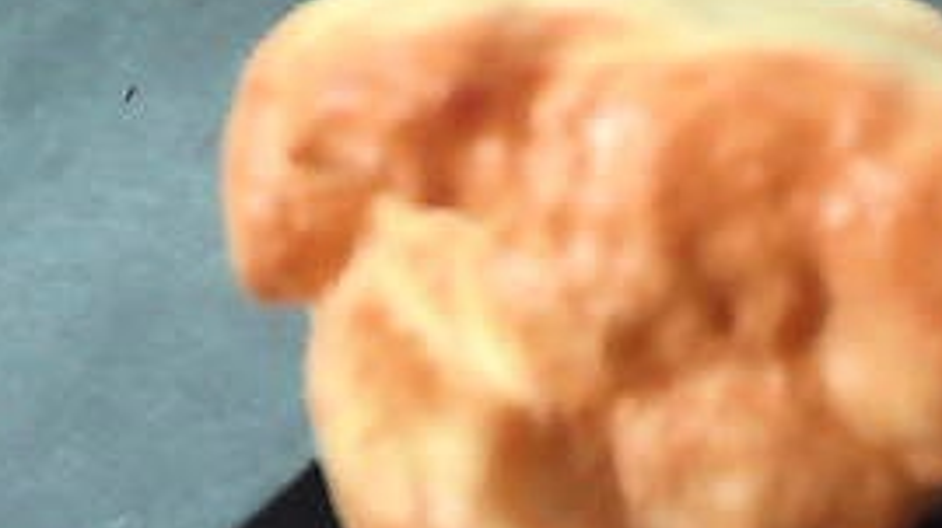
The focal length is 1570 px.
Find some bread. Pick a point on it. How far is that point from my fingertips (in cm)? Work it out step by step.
Where the fingertips would meet: at (636, 409), depth ≈ 12.3 cm
Bread: at (670, 229), depth ≈ 7.9 cm
Ahead = object depth - fingertip depth = 7.9 - 12.3 = -4.4 cm
Right of the fingertips ≈ 0.1 cm
Down from the fingertips ≈ -2.0 cm
Total distance = √(ahead² + right² + down²) = √((-4.4)² + 0.1² + (-2.0)²) = 4.8 cm
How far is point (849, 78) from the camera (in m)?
0.08
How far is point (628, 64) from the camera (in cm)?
8.3
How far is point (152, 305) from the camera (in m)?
0.47
